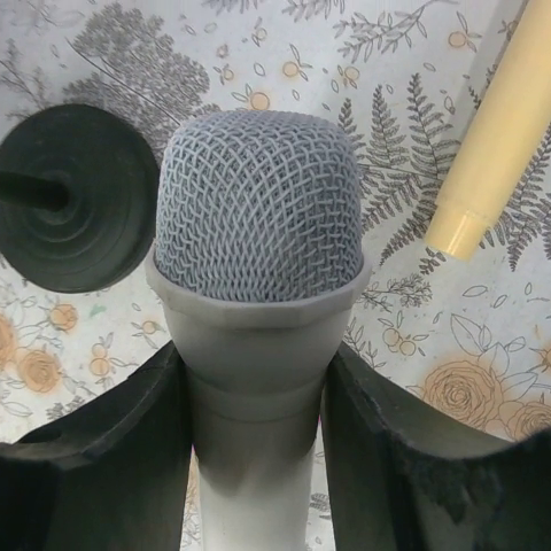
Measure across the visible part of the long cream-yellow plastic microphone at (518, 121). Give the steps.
Real size ≈ 3.1 cm
Edges: (481, 103), (542, 134)
Size in the image = √((542 − 481)² + (134 − 103)²) = 68 px
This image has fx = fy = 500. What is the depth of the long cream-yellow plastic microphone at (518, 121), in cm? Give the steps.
Distance = focal length × real size ÷ size in the image = 500 × 3.1 ÷ 68 = 22.8 cm
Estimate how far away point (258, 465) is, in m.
0.121
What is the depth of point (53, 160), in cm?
28.1
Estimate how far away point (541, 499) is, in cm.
3.4
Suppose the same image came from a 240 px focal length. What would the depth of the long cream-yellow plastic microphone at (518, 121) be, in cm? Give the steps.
Distance = focal length × real size ÷ size in the image = 240 × 3.1 ÷ 68 = 10.9 cm
